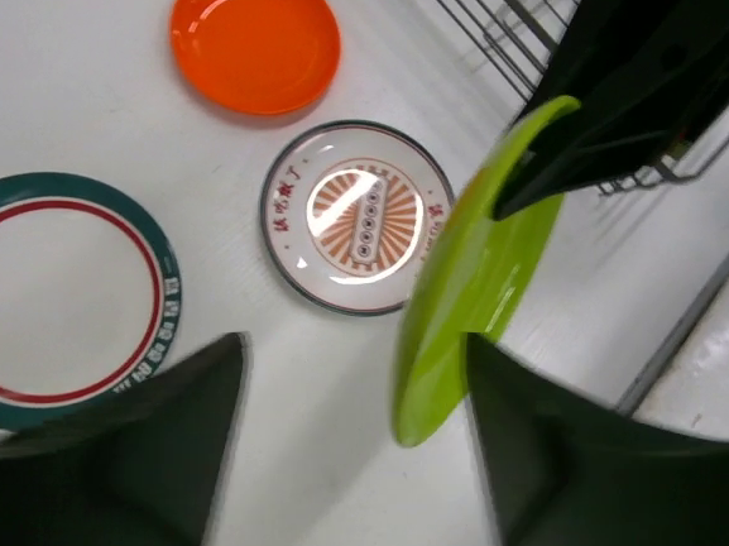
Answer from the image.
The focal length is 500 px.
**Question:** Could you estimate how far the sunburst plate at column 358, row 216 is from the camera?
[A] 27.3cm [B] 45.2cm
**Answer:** B

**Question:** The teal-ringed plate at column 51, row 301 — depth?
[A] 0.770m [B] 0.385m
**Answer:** B

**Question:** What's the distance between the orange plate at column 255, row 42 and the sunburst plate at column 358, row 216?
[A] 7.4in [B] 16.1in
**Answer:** A

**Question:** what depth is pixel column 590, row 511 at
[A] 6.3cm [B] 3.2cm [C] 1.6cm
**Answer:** A

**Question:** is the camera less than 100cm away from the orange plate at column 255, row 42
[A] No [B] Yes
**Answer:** B

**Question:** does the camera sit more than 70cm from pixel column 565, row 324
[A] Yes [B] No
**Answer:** B

